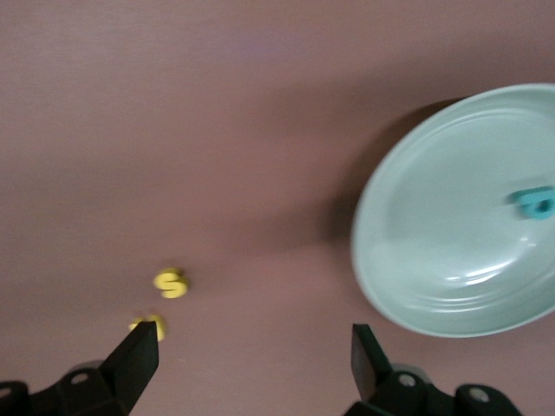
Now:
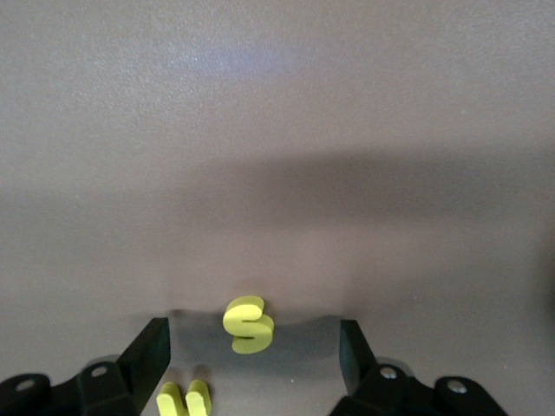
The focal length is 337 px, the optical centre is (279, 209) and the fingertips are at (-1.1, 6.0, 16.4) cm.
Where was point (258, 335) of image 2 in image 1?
[178, 288]
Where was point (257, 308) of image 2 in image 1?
[174, 274]
